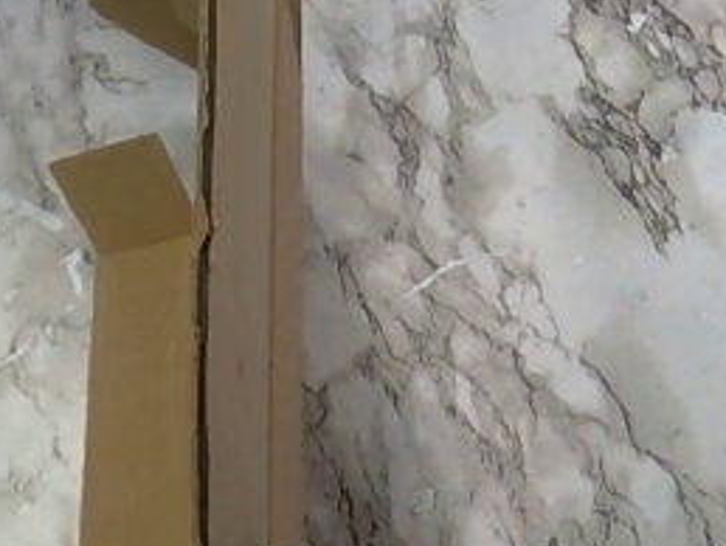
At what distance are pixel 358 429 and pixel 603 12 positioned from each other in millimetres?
179

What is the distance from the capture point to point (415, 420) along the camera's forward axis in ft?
1.204

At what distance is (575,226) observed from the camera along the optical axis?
0.389 m

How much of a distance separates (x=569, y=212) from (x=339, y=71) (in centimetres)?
10.4

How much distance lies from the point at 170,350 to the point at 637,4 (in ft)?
0.692

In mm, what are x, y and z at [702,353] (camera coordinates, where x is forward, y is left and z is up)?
(364, -109, -27)

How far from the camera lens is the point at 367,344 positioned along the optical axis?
1.251 feet

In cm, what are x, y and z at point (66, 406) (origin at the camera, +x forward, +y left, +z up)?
(38.7, 10.6, -4.7)

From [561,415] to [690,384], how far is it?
0.042 m

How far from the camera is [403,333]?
0.381 m

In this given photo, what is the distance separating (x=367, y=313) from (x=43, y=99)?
16.3 centimetres

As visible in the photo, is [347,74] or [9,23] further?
[9,23]

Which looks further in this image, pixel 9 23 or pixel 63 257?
pixel 9 23

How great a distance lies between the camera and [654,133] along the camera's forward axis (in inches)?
15.74

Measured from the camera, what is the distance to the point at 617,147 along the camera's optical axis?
0.400 meters

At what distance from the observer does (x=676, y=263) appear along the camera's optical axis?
0.378m

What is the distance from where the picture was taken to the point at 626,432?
35.6cm

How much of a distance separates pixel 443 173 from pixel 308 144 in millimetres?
52

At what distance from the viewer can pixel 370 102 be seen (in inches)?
16.62

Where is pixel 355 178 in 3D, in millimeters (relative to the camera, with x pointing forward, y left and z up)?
(409, 3, 33)
